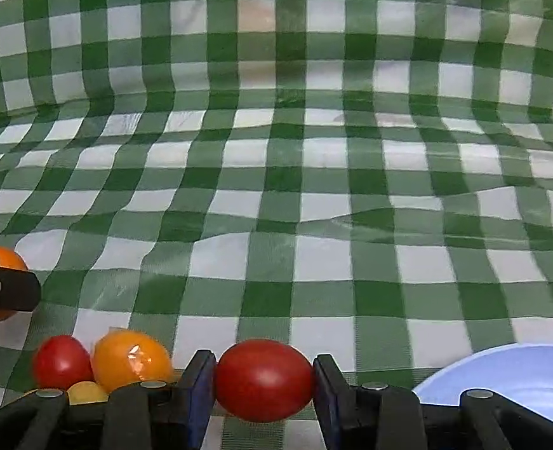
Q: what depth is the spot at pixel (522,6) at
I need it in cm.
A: 35.7 centimeters
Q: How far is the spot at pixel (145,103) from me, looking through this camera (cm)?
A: 41.9 centimeters
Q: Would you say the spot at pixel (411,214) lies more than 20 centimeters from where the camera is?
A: yes
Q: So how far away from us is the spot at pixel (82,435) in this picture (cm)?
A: 8.1 centimeters
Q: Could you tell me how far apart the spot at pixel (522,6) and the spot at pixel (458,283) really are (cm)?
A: 28.0 centimeters
